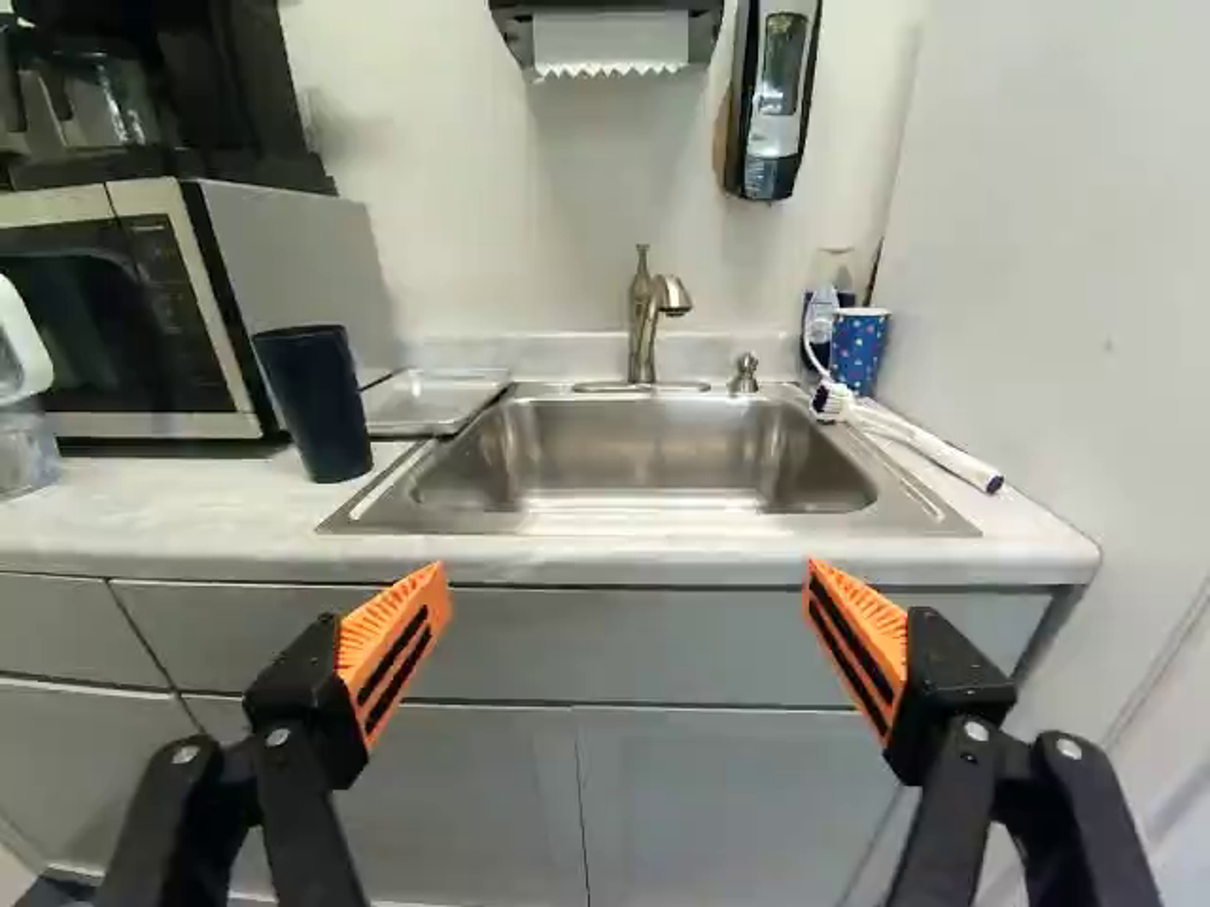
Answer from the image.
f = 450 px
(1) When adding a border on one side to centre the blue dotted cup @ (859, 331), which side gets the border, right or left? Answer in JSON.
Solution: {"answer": "right"}
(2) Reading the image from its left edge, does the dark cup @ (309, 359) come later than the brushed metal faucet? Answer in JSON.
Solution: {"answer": "no"}
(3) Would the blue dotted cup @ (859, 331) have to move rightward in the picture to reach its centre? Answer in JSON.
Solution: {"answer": "no"}
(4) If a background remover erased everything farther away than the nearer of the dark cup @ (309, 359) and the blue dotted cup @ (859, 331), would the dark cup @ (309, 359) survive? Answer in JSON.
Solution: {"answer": "yes"}
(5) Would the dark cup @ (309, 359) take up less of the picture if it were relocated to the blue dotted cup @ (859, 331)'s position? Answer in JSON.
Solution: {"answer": "yes"}
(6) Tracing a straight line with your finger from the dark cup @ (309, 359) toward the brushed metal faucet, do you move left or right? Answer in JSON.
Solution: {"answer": "right"}
